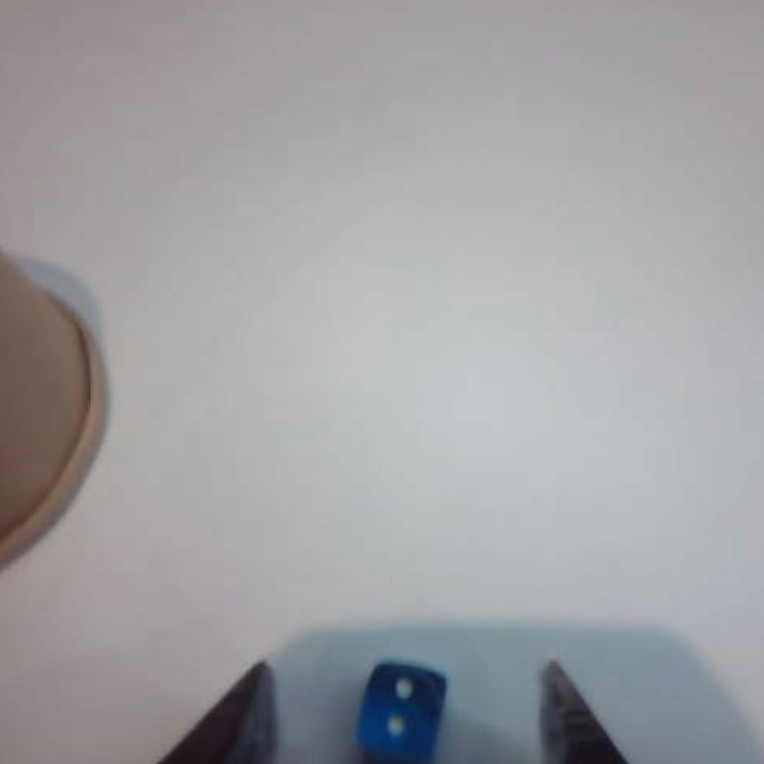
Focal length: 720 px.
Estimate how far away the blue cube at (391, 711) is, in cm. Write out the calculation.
Real size: about 1.1 cm
Opposite edges: (361, 706), (438, 721)
Size in pixels = sqrt((438 - 361)^2 + (721 - 706)^2) = 78 px
Distance = focal length * real size / size in pixels = 720 * 1.1 / 78 = 10.2 cm
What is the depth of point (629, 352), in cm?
15.3
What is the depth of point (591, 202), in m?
0.176
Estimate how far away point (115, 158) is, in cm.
18.0
